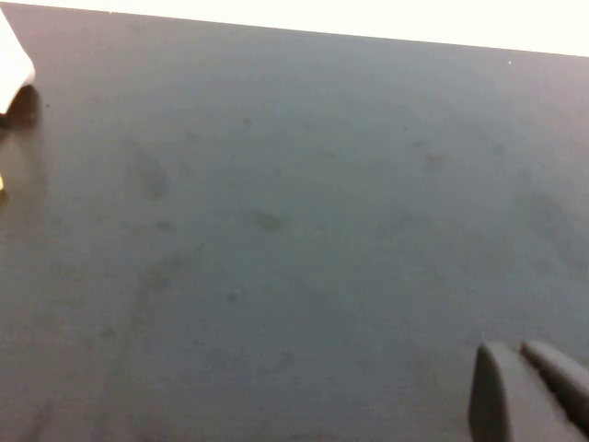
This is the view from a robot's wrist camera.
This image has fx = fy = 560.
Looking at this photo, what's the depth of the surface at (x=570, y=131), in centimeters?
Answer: roughly 40.3 cm
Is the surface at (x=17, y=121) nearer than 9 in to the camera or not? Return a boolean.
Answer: false
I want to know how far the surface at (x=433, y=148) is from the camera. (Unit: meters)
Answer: roughly 0.375 m
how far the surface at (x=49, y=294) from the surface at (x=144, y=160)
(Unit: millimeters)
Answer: roughly 108 mm
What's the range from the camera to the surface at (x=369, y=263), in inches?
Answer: roughly 11.6 in
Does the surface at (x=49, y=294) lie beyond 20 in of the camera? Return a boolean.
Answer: false
